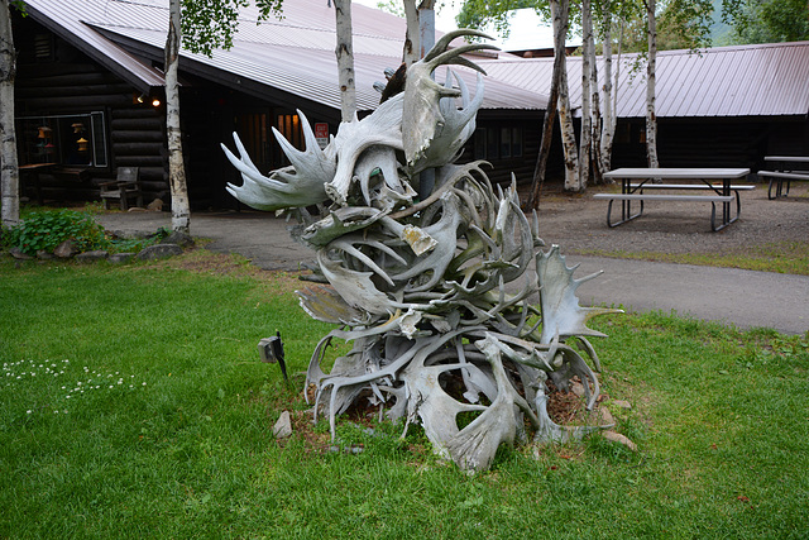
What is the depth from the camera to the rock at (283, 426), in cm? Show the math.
Edges: (283, 411), (283, 438)
Actual size parallel to the image plane ≈ 16.8 cm
Size in the image = 438 - 411 = 27 px
Focal length ≈ 670 px
Depth = focal length × actual size / size in the image = 670 × 16.8 / 27 = 416.9 cm
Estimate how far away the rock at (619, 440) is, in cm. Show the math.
Edges: (601, 433), (636, 446)
Actual size parallel to the image plane ≈ 21.2 cm
Size in the image = √((636 - 601)² + (446 - 433)²) = 37 px
Depth = focal length × actual size / size in the image = 670 × 21.2 / 37 = 383.9 cm
